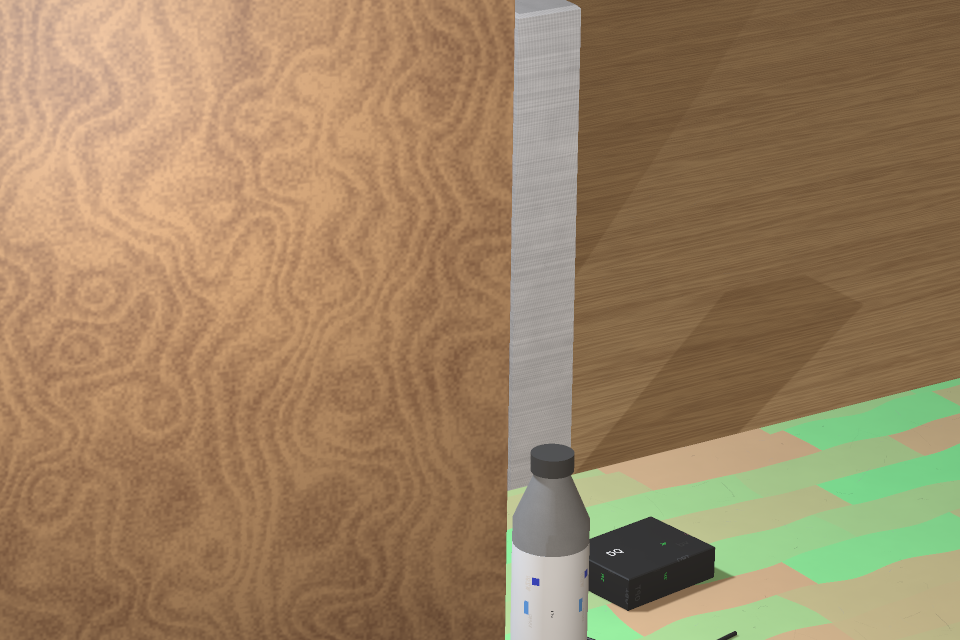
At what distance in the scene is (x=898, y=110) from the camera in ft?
17.816

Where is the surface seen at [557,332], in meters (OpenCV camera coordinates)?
(0.086, 0.014, 3.538)

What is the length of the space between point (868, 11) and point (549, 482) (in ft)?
12.941

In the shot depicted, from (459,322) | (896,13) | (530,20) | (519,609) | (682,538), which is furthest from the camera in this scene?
(896,13)

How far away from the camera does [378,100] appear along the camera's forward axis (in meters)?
1.749

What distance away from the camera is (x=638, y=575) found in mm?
2313

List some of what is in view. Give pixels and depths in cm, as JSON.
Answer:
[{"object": "box", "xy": [646, 563], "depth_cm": 233.2}]

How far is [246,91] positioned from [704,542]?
765mm

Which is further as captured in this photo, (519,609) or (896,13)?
(896,13)

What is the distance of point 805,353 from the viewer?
440.6 centimetres

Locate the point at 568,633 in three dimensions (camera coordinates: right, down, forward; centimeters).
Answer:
(6.1, 21.6, 220.1)

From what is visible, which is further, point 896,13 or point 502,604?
point 896,13

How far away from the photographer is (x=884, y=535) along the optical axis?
8.008 feet

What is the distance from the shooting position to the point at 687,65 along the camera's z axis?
5659 mm

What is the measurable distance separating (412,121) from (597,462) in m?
2.322

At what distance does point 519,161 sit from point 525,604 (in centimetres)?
129.2

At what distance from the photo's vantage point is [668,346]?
174.17 inches

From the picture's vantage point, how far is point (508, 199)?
70.77 inches
